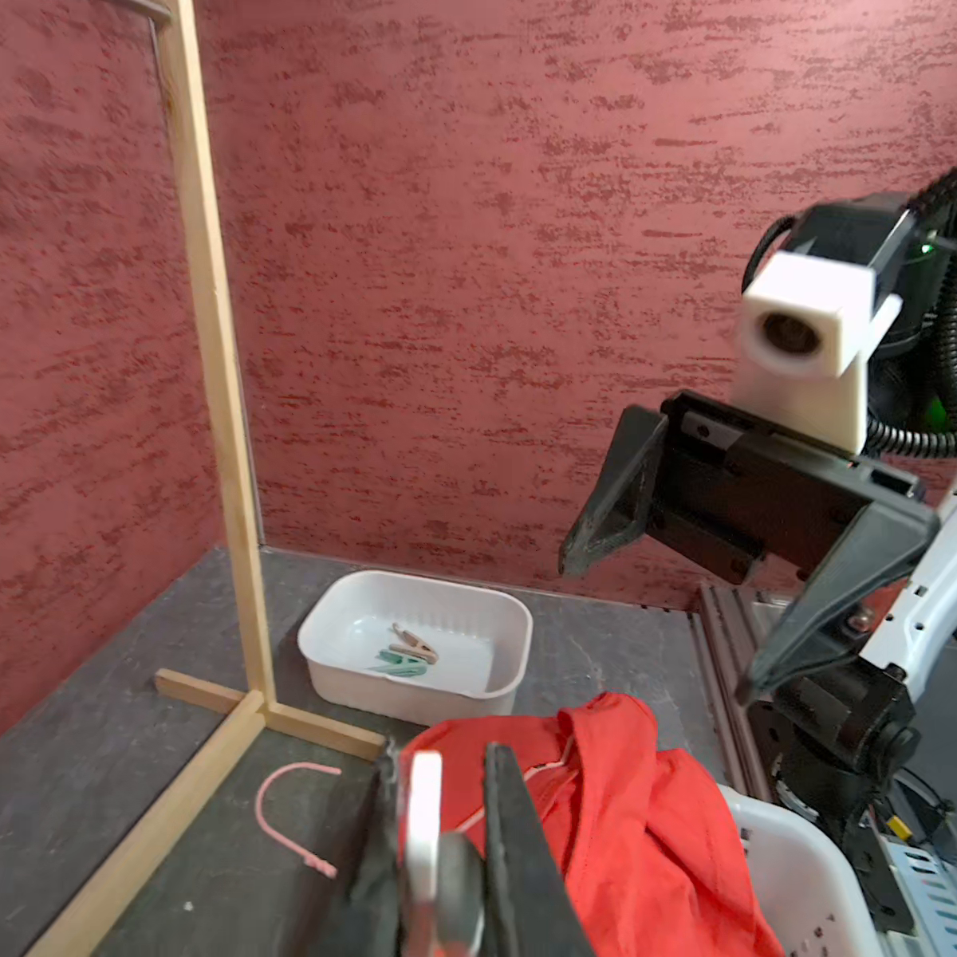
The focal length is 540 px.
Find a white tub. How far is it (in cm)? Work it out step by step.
Location: (471, 623)
Edges: (400, 718), (425, 577)
Span in the image = sqrt((425 - 400)^2 + (718 - 577)^2) = 143 px
Actual span: about 16.8 cm
Depth = focal length * actual span / span in the image = 540 * 16.8 / 143 = 63.4 cm
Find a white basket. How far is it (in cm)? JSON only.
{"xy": [801, 872], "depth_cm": 34.6}
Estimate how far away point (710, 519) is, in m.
0.256
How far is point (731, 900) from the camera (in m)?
0.335
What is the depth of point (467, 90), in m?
0.628
